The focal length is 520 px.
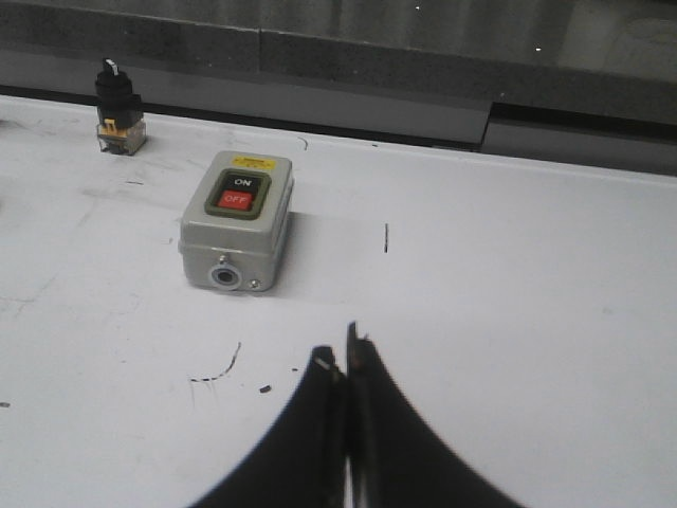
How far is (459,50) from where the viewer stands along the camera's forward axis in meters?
0.478

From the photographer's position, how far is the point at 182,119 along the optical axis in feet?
1.728

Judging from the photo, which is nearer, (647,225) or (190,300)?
(190,300)

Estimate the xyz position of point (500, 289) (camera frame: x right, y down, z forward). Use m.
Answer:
(0.114, 0.033, 0.361)

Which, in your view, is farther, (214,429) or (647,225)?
(647,225)

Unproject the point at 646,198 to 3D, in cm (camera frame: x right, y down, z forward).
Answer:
(28.8, -4.0, 48.5)

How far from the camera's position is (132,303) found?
1.042 feet

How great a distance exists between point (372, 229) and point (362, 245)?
0.077 feet

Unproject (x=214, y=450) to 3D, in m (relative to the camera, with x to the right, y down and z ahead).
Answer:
(-0.057, 0.098, 0.247)

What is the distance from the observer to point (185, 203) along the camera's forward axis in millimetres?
408

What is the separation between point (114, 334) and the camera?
0.973 ft

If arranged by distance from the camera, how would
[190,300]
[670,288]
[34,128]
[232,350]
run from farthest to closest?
1. [34,128]
2. [670,288]
3. [190,300]
4. [232,350]

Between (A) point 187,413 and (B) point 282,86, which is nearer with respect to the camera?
(A) point 187,413

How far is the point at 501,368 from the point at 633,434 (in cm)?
7.1

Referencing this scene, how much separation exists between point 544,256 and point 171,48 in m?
0.372

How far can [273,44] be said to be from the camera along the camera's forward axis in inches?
18.70

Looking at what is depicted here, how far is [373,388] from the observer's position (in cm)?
9.0

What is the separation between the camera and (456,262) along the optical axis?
1.250 feet

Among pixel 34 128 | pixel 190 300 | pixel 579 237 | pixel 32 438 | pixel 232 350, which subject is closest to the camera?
pixel 32 438

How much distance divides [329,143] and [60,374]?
0.325 meters

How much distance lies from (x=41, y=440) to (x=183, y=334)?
8.5 cm

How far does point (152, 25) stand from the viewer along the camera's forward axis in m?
0.471

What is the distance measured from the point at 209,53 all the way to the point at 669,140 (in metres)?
0.446
